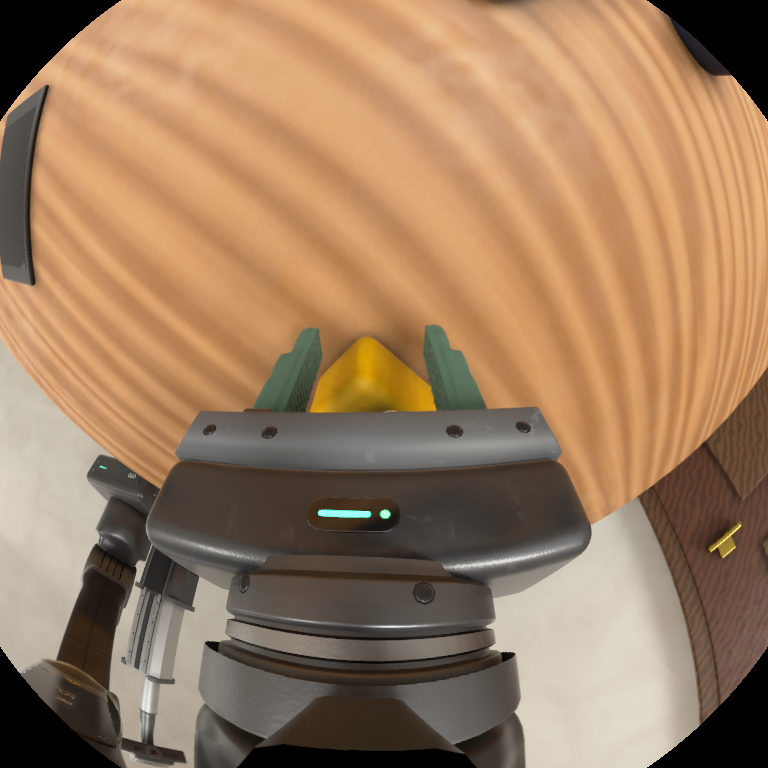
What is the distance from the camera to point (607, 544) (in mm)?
825

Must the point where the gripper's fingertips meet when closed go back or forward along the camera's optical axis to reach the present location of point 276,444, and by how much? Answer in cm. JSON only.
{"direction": "back", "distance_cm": 9.3}

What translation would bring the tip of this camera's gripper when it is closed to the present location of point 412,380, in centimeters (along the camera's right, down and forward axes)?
(2.7, 2.3, 3.4)

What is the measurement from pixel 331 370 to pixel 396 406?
0.060 meters

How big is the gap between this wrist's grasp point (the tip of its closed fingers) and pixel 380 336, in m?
0.039

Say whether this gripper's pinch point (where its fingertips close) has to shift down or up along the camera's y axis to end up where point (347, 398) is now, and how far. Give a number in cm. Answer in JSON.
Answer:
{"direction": "down", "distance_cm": 3.3}

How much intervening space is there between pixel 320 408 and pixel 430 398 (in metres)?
0.079

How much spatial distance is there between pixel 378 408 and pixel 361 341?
0.051 meters

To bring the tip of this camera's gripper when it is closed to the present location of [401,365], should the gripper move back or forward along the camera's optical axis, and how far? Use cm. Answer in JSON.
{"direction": "forward", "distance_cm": 3.6}

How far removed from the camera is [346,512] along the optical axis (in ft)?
0.172

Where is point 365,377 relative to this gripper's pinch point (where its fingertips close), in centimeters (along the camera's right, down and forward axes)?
(-0.3, 2.2, -0.7)

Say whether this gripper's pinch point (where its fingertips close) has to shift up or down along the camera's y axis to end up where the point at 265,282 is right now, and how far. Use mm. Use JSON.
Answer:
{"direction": "up", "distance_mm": 44}

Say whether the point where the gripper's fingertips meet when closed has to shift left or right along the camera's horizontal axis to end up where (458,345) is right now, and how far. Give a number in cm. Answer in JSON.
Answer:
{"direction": "right", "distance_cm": 6.3}

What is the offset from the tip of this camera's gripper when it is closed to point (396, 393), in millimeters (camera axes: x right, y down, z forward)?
(14, 31, 4)

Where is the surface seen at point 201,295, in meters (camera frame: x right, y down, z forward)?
(-0.138, -0.067, 0.174)

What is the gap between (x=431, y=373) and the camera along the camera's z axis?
0.135m

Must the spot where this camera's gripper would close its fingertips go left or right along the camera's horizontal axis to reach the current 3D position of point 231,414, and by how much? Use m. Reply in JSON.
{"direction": "left", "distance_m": 0.040}

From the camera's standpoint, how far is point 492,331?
0.644 feet

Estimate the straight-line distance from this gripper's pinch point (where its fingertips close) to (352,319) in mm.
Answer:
38

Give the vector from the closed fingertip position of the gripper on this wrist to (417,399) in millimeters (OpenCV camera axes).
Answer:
(29, 35, 21)
